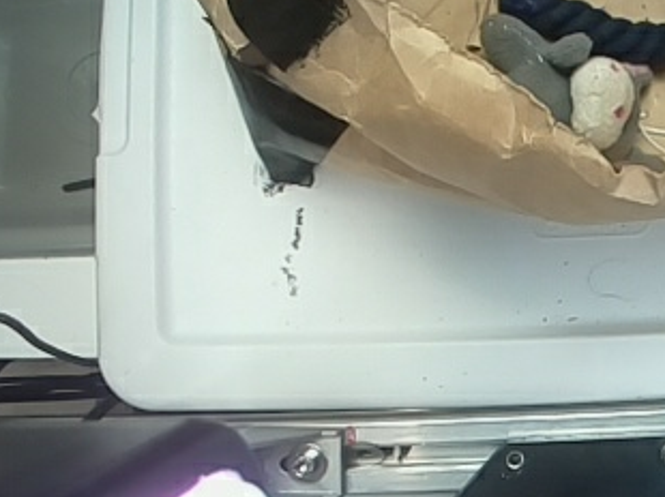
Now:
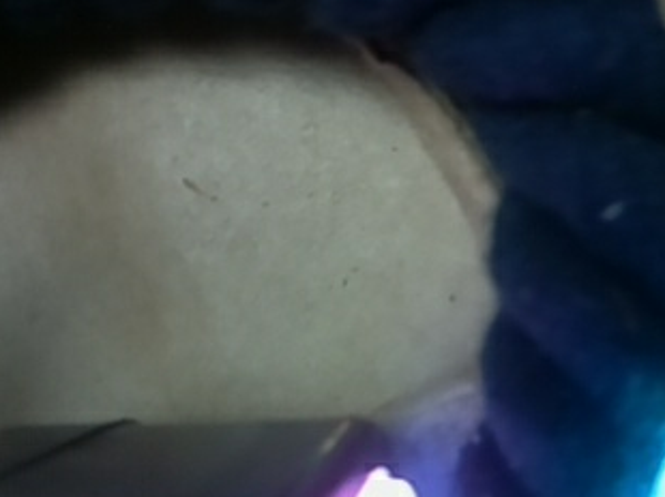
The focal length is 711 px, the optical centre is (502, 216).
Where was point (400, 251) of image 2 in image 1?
out of view
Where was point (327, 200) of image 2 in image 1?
out of view
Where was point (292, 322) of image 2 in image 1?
out of view
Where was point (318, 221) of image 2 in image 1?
out of view
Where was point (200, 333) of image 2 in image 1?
out of view
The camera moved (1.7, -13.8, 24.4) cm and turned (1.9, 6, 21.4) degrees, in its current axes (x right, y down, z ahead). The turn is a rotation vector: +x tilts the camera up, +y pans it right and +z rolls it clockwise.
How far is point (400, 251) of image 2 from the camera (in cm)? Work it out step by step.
Same point in image 1: out of view, so can't triangulate
Depth ≈ 6.3 cm
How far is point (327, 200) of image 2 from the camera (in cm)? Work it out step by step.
Same point in image 1: out of view, so can't triangulate
Depth ≈ 6.3 cm
